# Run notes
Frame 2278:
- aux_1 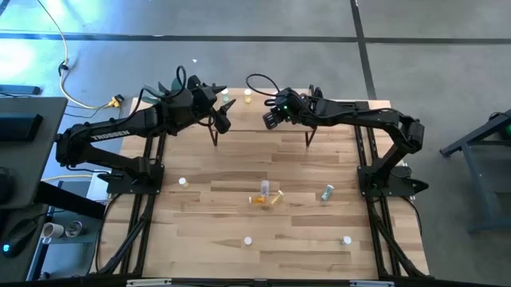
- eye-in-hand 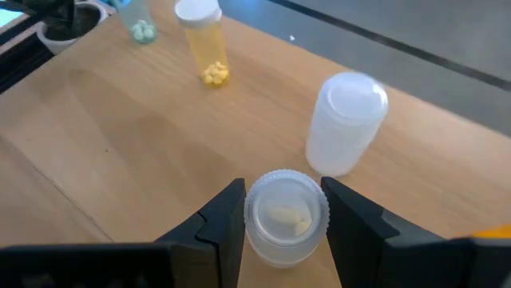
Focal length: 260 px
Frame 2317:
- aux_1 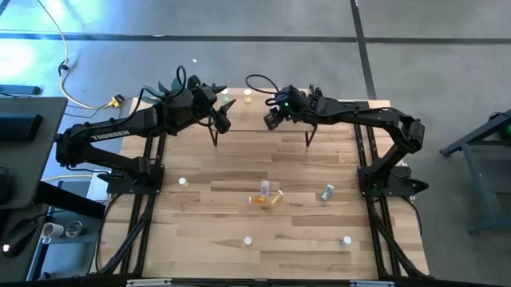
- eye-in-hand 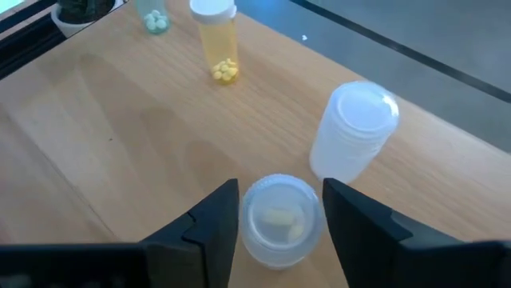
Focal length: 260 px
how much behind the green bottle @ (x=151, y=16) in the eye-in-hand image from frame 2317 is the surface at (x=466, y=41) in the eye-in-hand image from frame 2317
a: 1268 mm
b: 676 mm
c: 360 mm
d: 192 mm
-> a
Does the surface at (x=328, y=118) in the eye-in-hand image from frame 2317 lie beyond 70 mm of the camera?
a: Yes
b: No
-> a
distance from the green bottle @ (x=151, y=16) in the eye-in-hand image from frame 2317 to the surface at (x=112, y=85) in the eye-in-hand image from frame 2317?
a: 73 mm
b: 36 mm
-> a
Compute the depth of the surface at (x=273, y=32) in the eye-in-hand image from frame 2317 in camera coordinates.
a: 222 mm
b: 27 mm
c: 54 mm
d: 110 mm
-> a
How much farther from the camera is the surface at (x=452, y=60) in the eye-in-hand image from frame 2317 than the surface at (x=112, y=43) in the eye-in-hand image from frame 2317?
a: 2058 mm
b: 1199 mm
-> b
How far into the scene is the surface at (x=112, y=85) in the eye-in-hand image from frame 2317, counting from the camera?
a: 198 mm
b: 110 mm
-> a
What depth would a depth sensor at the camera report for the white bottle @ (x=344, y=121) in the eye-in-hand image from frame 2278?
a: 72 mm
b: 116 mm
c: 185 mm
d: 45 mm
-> b
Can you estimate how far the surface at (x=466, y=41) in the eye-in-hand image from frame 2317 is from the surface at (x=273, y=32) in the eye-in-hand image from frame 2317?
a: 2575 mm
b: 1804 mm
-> b
